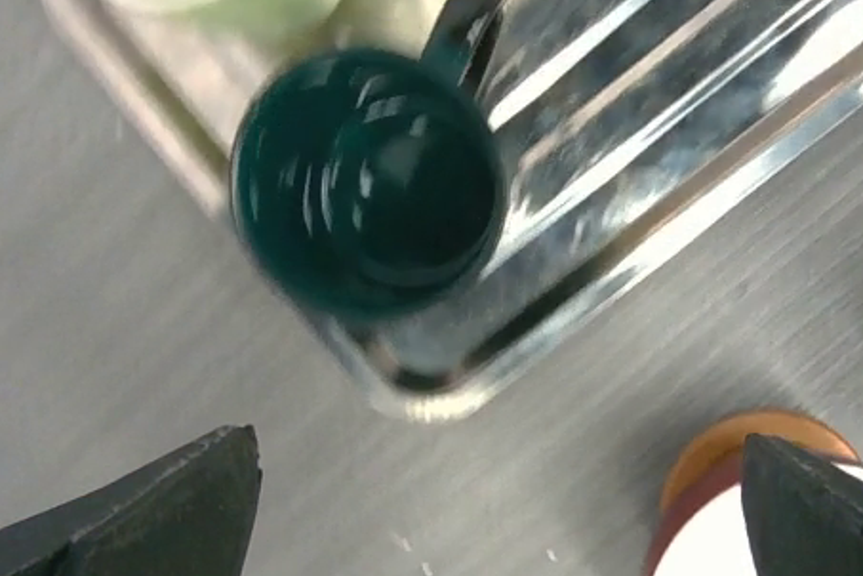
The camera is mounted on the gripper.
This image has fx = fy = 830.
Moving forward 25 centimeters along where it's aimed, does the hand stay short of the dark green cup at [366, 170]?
No

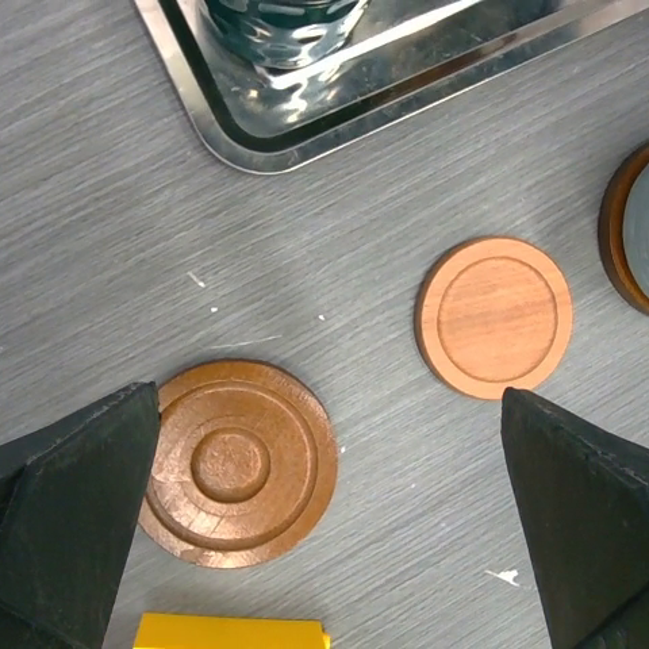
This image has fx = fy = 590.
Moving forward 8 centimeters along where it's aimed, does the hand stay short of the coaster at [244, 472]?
No

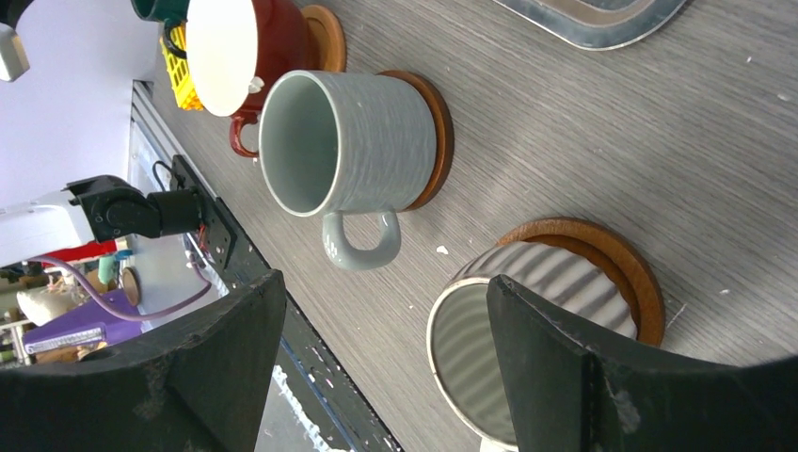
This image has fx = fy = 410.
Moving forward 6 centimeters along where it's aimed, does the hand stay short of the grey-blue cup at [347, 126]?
Yes

